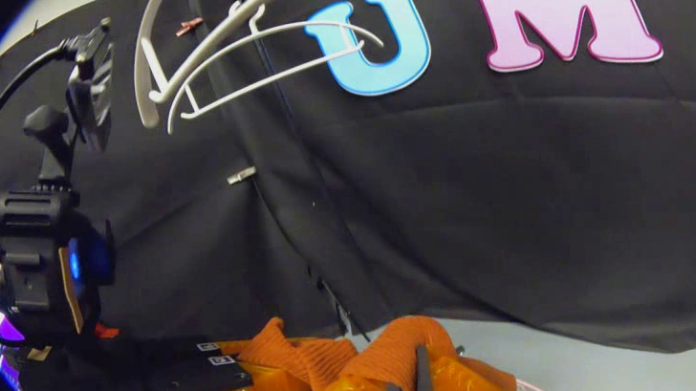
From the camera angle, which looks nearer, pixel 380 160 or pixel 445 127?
pixel 445 127

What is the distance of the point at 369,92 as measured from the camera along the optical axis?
654mm

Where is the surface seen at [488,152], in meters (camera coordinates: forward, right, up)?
(0.552, 0.273, 0.101)

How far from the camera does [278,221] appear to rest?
1.072 metres

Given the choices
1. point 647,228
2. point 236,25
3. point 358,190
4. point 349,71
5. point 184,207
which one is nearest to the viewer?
point 236,25

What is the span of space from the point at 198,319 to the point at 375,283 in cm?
77.9

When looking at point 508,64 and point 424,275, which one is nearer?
point 508,64

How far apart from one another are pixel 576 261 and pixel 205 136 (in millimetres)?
1169

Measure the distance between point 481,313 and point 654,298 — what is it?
57.2 cm

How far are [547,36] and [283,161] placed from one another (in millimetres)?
837

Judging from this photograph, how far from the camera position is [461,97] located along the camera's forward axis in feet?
1.739

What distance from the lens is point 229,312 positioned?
1.109 meters

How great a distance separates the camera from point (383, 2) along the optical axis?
0.511 metres

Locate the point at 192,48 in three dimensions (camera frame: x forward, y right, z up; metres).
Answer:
(0.857, -0.578, 0.587)

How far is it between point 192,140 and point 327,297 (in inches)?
33.85

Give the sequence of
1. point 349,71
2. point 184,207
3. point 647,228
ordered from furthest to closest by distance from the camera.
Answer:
point 184,207 → point 349,71 → point 647,228

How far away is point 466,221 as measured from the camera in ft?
2.192

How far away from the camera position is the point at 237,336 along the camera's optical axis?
1138 mm

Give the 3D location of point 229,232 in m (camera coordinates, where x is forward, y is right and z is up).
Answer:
(1.052, -0.437, -0.146)

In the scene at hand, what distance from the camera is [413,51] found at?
0.539 m

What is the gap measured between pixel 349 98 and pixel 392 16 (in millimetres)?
248

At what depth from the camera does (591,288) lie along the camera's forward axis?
521mm

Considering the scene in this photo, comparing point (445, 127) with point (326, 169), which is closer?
point (445, 127)
